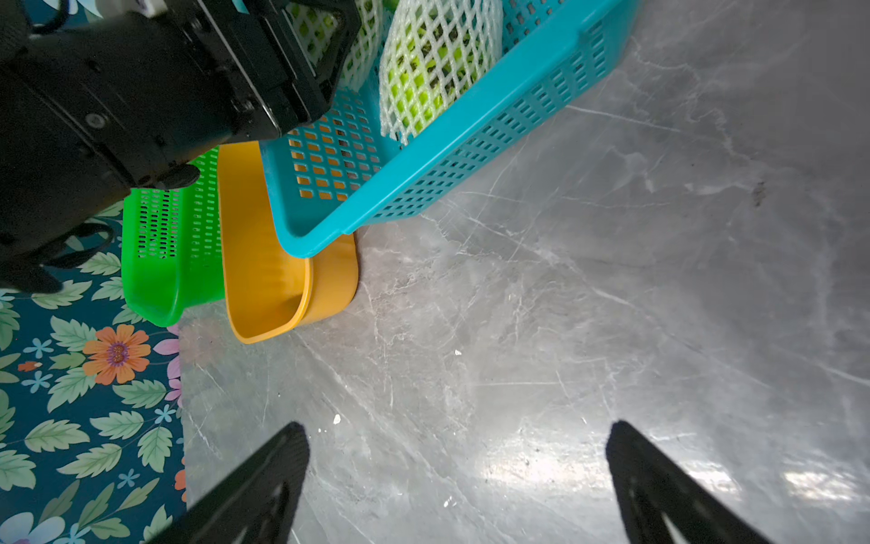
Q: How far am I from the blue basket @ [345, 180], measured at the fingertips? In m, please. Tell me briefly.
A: From the end effector fingertips to the blue basket @ [345, 180] it is 0.211 m.
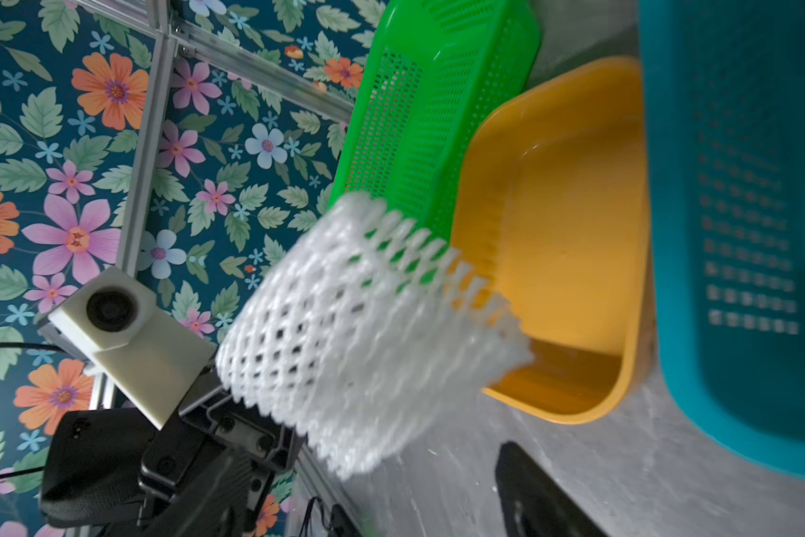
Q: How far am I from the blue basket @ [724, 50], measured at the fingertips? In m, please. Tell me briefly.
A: From the end effector fingertips to the blue basket @ [724, 50] it is 0.260 m.
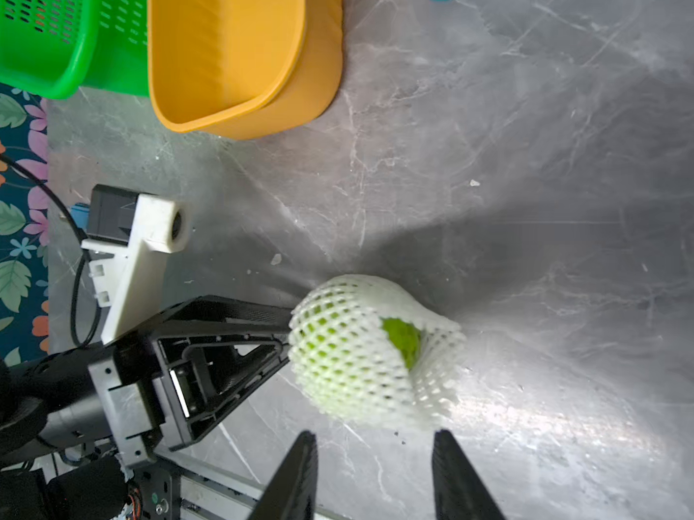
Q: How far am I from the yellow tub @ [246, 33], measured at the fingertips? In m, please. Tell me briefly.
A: From the end effector fingertips to the yellow tub @ [246, 33] it is 0.346 m.
